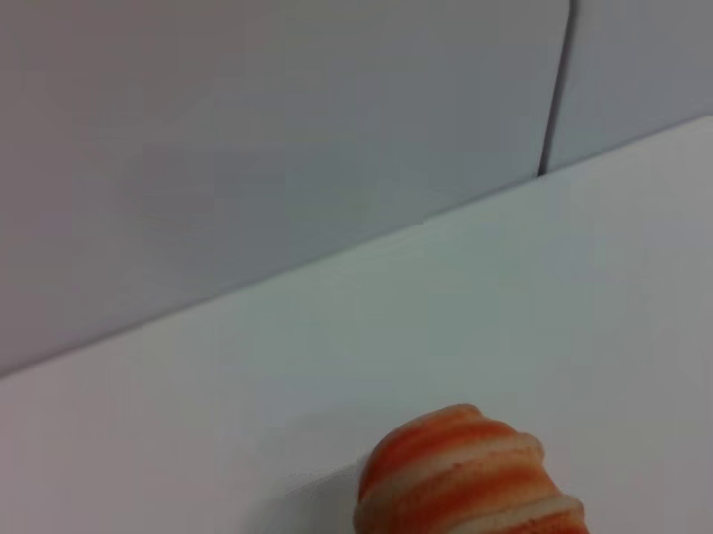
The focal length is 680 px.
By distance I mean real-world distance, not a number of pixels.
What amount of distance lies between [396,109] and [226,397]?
0.141 metres

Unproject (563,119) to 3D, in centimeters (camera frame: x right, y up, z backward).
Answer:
(10.3, 7.3, -33.0)

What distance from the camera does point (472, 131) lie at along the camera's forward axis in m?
0.312

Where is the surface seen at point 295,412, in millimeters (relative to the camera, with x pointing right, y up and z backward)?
(-22, -59, -280)

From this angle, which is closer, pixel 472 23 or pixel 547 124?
pixel 472 23

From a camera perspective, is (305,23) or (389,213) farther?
(389,213)

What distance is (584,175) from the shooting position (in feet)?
1.154

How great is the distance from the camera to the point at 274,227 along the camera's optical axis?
1.004 ft

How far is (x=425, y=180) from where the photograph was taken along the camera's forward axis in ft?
1.064

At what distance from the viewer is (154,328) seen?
12.38 inches

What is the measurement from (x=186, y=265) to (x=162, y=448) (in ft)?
0.260

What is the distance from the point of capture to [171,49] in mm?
226

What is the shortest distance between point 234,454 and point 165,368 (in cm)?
5.5

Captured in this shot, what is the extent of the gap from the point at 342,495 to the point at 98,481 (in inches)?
3.79

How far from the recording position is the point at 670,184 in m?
0.342

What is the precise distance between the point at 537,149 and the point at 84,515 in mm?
260

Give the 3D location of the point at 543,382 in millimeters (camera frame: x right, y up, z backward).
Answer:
(79, -46, -279)

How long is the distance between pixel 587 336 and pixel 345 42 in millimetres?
157

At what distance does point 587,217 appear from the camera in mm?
333

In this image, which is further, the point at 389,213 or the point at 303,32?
the point at 389,213

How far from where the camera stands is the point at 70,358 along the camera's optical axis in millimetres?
308
